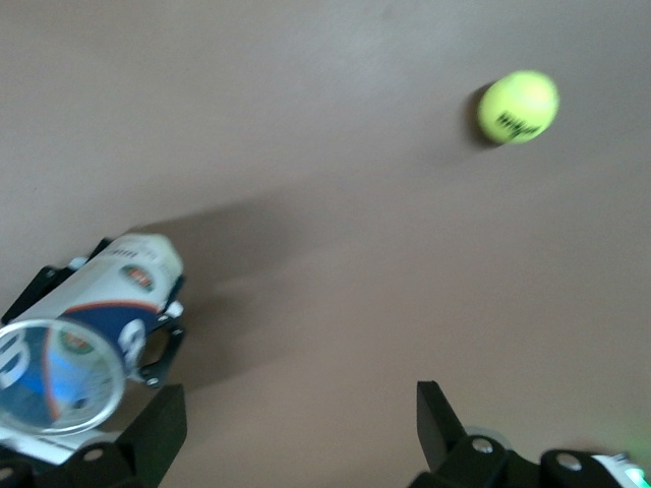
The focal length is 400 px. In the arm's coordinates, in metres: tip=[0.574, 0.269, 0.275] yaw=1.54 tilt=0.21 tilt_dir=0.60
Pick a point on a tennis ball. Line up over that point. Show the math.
Tennis ball: at (519, 107)
Going straight down, the gripper lands at: (283, 230)
Offset right in the picture ~ 0.223 m
Offset up in the picture ~ 0.123 m
Picture right, in the arm's axes = (cos(yaw), sin(yaw)) = (cos(1.54), sin(1.54)) = (0.031, 1.000)
Picture up, in the arm's axes = (-sin(yaw), cos(yaw)) = (-1.000, 0.031)
Move = offset right * picture right + offset up * picture up = 0.223 * (0.031, 1.000) + 0.123 * (-1.000, 0.031) = (-0.116, 0.227) m
Target = tip + move = (0.574, 0.269) + (-0.116, 0.227) = (0.458, 0.496) m
Distance to move = sqrt((-0.116)**2 + 0.227**2) = 0.255 m
Lined up before the move (within 0.02 m)? 0.255 >= 0.02, so no
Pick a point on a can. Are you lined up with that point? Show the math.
Can: at (71, 399)
Going straight down, the gripper lands at: (283, 230)
Offset right in the picture ~ -0.141 m
Offset up in the picture ~ -0.058 m
Picture right, in the arm's axes = (cos(yaw), sin(yaw)) = (cos(1.54), sin(1.54)) = (0.031, 1.000)
Picture up, in the arm's axes = (-sin(yaw), cos(yaw)) = (-1.000, 0.031)
Move = offset right * picture right + offset up * picture up = -0.141 * (0.031, 1.000) + (-0.058) * (-1.000, 0.031) = (0.054, -0.143) m
Target = tip + move = (0.574, 0.269) + (0.054, -0.143) = (0.628, 0.126) m
Distance to move = sqrt(0.054**2 + (-0.143)**2) = 0.153 m
Lined up (within 0.02 m)? 0.153 >= 0.02, so no
